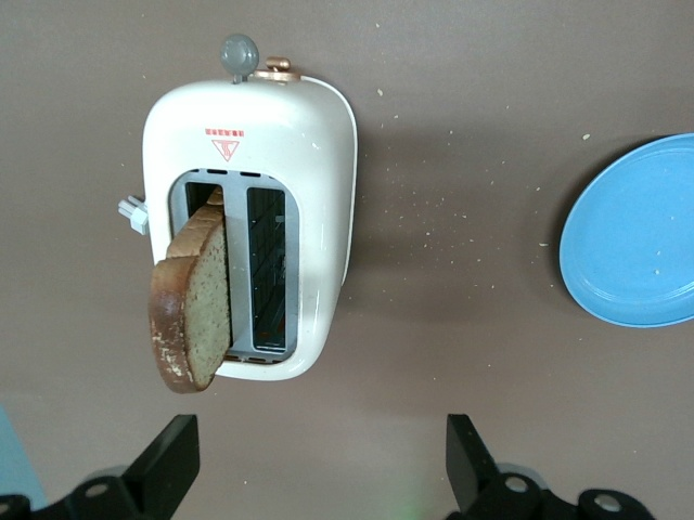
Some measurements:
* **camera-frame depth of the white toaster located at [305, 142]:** 10.0 in
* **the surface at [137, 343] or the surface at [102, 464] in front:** the surface at [137, 343]
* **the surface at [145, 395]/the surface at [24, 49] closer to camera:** the surface at [24, 49]
